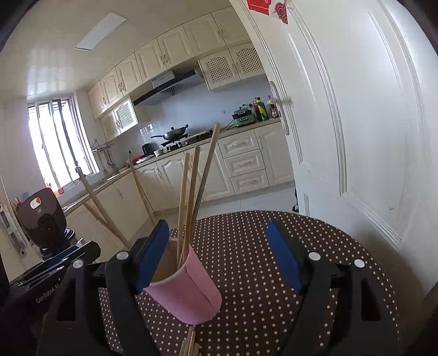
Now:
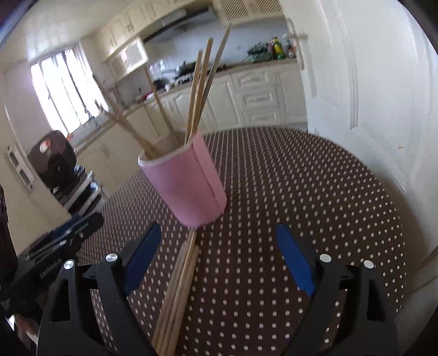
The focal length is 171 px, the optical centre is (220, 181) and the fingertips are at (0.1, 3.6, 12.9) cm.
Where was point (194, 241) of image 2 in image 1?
[194, 340]
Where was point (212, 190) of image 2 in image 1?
[207, 298]
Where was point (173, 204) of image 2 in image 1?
[173, 309]
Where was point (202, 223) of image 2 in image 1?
[200, 322]
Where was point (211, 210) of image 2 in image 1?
[208, 312]
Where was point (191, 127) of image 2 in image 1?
[182, 246]
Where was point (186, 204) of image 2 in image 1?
[184, 309]
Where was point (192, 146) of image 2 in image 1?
[185, 269]
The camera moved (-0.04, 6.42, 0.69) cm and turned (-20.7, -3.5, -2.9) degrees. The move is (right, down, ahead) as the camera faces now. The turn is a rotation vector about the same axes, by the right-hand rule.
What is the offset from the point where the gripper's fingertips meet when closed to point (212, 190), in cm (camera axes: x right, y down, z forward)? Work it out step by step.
Match in image 1: (207, 298)
Lens distortion: too large to triangulate
Depth ~ 21.4 cm
Right of the camera = (x - centre x) * depth / focal length = (212 - 220) * 21.4 / 171 = -1.0 cm
Down from the camera = (y - centre y) * depth / focal length = (190 - 181) * 21.4 / 171 = 1.1 cm
From the fingertips = (right, down, depth) - fingertips = (-1.0, 1.1, 21.4) - (0.1, 3.6, 12.9) = (-1.1, -2.5, 8.5) cm
Is that point where the fingertips would close? no
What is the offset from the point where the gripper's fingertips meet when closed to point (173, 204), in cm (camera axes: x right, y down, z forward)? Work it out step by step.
Match in image 1: (173, 309)
Lens distortion: too large to triangulate
Depth ~ 21.1 cm
Right of the camera ~ -5.9 cm
Down from the camera ~ 3.0 cm
From the fingertips = (right, down, depth) - fingertips = (-5.9, 3.0, 21.1) - (0.1, 3.6, 12.9) = (-6.0, -0.6, 8.2) cm
Is that point where the fingertips would close? no
